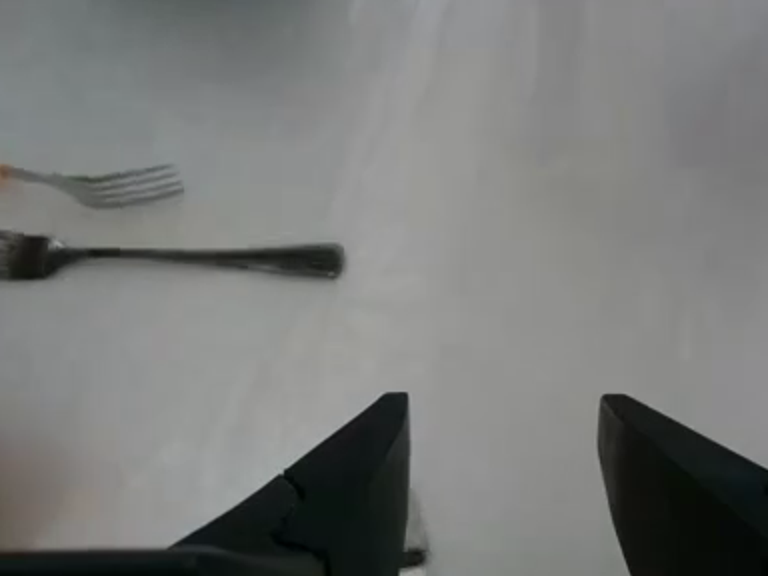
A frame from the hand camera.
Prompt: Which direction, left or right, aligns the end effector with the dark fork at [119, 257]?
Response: left

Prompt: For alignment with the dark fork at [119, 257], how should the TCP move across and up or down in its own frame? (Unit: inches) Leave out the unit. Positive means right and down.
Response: [-7.2, 1.4]

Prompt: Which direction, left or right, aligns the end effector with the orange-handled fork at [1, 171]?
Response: left

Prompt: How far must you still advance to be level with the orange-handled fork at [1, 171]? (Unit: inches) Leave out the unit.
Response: 10.1

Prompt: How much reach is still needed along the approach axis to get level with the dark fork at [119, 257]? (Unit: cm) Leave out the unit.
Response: 23.3

